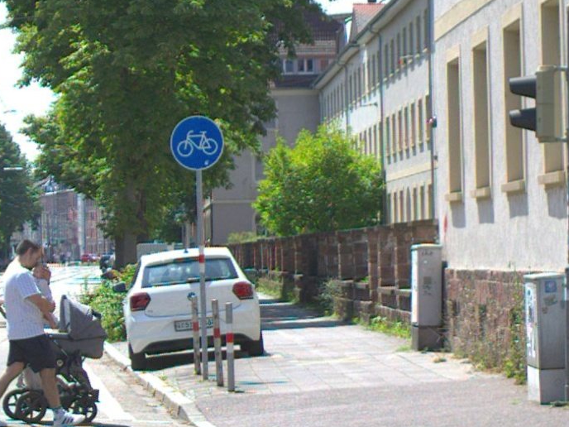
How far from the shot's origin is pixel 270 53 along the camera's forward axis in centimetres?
5939

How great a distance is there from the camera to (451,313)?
34.8m

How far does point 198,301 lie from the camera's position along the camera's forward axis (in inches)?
1398

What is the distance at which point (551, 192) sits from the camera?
27356 mm

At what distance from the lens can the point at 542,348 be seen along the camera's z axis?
2718 cm

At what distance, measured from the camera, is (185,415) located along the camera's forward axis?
89.5ft

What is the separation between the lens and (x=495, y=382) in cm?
2740

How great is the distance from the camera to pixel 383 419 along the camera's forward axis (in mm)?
24450
